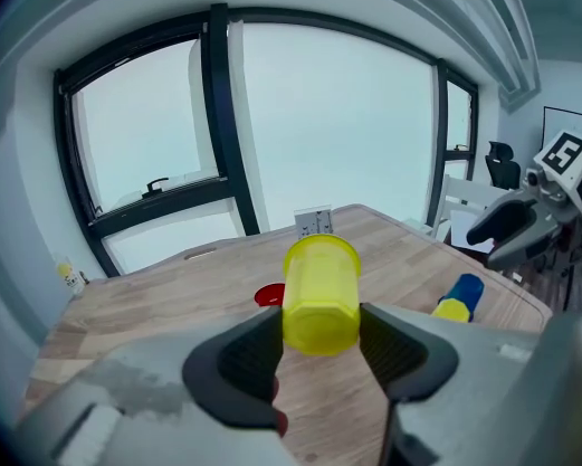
* **the surface at 402,161 camera range (centimetres):** 105.4
* **the surface at 255,251 distance to camera (centimetres):** 53.2
* **the surface at 387,127 distance from viewpoint (centimetres):** 90.7
* **sensor-to-surface at 306,297 distance (centimetres):** 9.3
* **the surface at 184,198 distance to camera (centimetres):** 76.5
* **est. distance the surface at 387,127 to the surface at 372,345 (centimetres):** 129.2
* **the surface at 372,345 camera distance (centimetres):** 7.1
* **distance between the surface at 184,198 and the surface at 447,277 (centimetres):** 103.1
